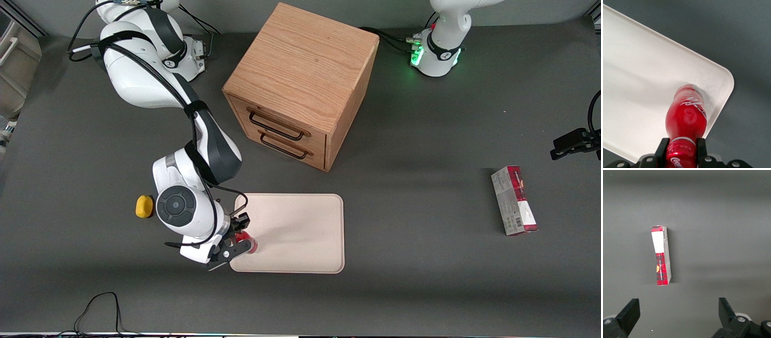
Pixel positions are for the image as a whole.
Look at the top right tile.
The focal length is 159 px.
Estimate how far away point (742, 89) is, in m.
0.325
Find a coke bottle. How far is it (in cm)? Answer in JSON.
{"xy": [687, 117], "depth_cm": 16.4}
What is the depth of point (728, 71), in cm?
31.5
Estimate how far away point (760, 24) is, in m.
0.306
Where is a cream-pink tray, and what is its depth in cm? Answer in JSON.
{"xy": [619, 80], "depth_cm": 32.6}
